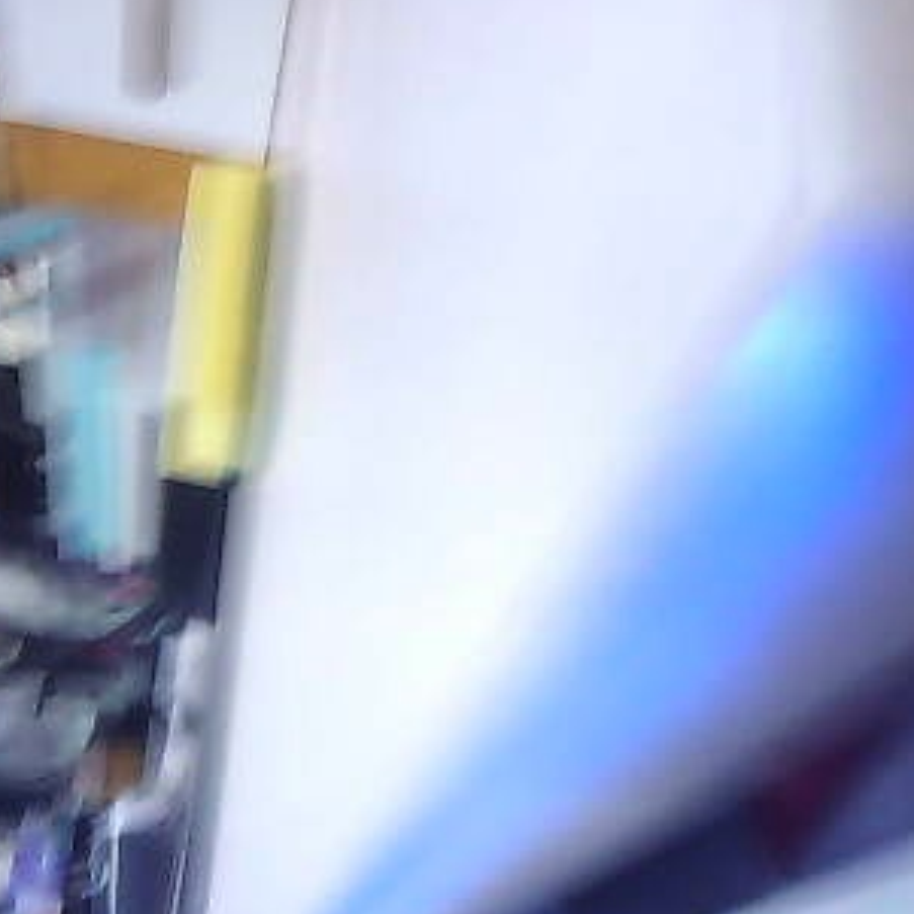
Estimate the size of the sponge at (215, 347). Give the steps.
Real size ~ 11.8 cm
Edge pixels: (203, 481), (234, 163)
Size in pixels = sqrt((234 - 203)**2 + (481 - 163)**2) = 320 px
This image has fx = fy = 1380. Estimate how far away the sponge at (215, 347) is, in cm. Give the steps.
Depth = focal length * real size / size in pixels = 1380 * 11.8 / 320 = 50.9 cm
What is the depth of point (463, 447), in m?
0.124
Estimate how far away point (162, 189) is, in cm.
66.0
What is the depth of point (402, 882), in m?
0.151
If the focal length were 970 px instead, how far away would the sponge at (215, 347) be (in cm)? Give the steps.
Depth = focal length * real size / size in pixels = 970 * 11.8 / 320 = 35.8 cm
